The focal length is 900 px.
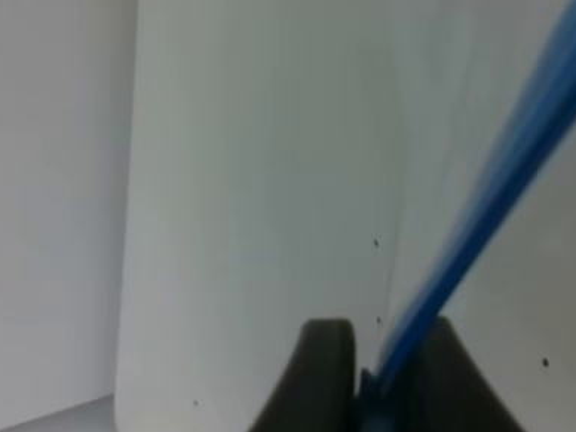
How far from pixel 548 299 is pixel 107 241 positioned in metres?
0.373

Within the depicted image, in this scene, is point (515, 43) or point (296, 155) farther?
point (296, 155)

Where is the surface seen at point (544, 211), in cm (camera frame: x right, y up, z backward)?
(7.9, 0.1, -27.4)

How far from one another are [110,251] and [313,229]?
25.5cm

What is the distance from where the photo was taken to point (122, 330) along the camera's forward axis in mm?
656

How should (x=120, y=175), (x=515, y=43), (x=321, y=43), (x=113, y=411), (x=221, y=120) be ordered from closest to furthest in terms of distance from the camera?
(x=515, y=43), (x=321, y=43), (x=221, y=120), (x=120, y=175), (x=113, y=411)

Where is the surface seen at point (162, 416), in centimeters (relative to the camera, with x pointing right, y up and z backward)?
(-8.2, -13.2, -61.7)

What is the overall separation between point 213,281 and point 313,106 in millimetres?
160

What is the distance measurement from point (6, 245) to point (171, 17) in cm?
19.2

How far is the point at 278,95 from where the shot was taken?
1.262 ft

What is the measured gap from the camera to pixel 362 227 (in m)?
0.355

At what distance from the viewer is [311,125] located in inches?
14.53

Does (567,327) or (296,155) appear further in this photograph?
(296,155)

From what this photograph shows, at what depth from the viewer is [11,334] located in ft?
1.995

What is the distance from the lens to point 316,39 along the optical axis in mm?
350

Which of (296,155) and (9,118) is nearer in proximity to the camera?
(296,155)

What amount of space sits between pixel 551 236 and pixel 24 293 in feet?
1.324

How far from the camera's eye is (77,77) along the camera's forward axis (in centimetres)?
50.9

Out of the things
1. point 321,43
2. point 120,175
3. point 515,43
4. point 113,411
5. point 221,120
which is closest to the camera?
point 515,43

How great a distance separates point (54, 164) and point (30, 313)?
11.8cm

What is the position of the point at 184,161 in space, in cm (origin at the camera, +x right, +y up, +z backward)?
(-5.5, 3.0, -48.8)

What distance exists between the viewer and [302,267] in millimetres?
403

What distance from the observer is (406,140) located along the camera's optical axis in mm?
318
